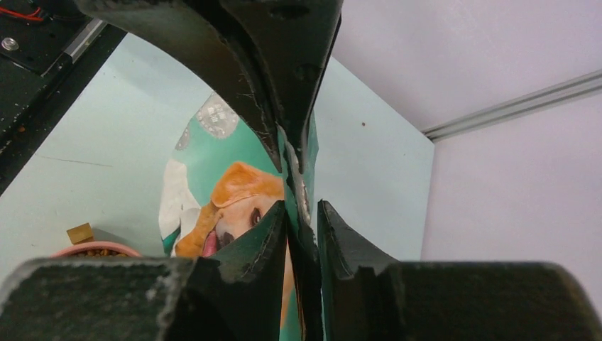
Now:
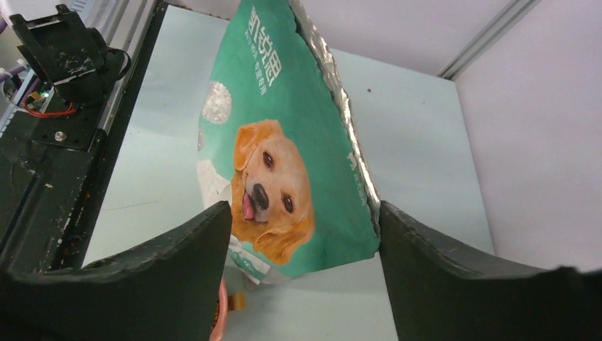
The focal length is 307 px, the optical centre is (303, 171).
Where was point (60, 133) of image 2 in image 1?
[11, 41]
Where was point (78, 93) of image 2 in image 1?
[52, 1]
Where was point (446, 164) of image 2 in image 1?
[402, 220]
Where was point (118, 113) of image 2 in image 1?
[94, 42]
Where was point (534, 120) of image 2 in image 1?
[490, 213]
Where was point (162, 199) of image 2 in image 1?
[116, 166]
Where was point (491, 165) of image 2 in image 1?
[439, 235]
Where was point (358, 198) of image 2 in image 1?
moved
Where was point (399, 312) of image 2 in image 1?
on the gripper
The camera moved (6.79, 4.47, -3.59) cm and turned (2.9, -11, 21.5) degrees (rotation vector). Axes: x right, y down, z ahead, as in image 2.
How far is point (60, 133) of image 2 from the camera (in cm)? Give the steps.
Match in image 1: (11, 41)
Lens distortion: small
Corrected for the turn = (11, 41) rotated by (-2.9, 11, -21.5) degrees = (89, 163)
Parallax in y = 163 - 133 = 30 px
Pixels from centre = 163 - 171 = -8 px
Depth = (focal length * move down - pixels from centre * move ahead) / parallax = (307 * 4.47 - (-8) * (-3.59)) / 30 = (1372.29 - 28.72) / 30 = 1343.57 / 30 = 44.8 cm
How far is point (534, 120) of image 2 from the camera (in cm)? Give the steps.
Match in image 1: (490, 213)
Lens distortion: small
Corrected for the turn = (490, 213) rotated by (-2.9, 11, -21.5) degrees = (588, 141)
Parallax in x = 588 - 534 = 54 px
Pixels from centre = 588 - 303 = 285 px
Depth = (focal length * move right - pixels from centre * move ahead) / parallax = (307 * 6.79 - 285 * (-3.59)) / 54 = (2084.53 - (-1023.15)) / 54 = 3107.68 / 54 = 57.5 cm
